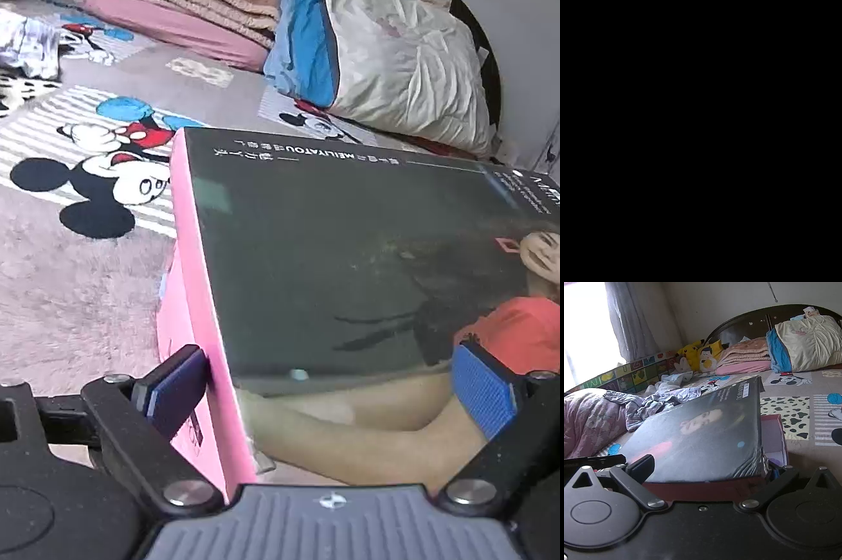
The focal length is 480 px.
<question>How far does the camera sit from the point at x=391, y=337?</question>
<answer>About 5.7 in</answer>
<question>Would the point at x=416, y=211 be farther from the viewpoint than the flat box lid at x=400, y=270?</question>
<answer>Yes</answer>
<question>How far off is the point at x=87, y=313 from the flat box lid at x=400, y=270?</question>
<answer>About 9.3 in</answer>
